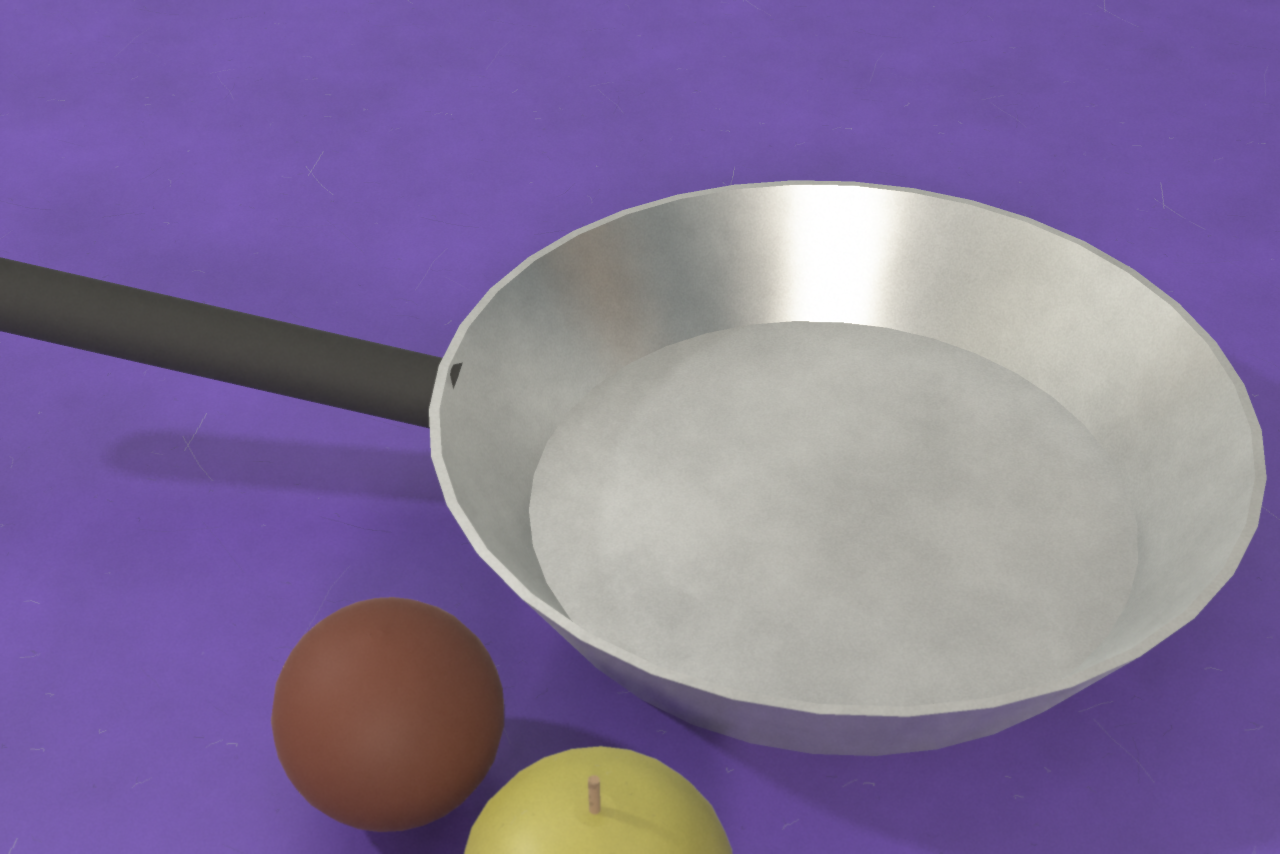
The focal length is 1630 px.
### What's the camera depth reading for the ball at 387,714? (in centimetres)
About 38.0 centimetres.

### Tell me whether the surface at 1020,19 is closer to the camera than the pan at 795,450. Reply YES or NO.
NO.

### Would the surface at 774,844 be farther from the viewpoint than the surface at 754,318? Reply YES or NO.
NO.

